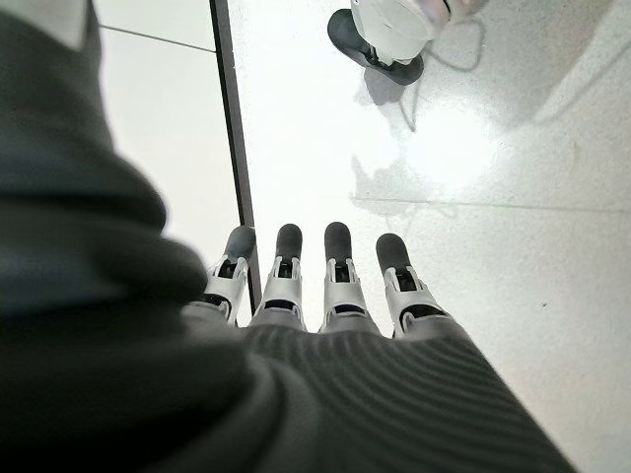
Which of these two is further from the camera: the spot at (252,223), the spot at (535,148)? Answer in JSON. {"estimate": "spot at (252,223)"}
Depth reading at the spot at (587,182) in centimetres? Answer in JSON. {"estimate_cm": 45.5}
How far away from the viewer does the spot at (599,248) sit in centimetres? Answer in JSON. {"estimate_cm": 47.5}
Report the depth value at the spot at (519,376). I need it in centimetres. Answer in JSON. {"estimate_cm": 60.8}
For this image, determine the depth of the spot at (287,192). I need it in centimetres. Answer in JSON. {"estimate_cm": 67.0}
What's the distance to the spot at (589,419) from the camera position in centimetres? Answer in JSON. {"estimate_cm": 57.7}
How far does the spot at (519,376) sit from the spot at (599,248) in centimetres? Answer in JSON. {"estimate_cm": 30.7}
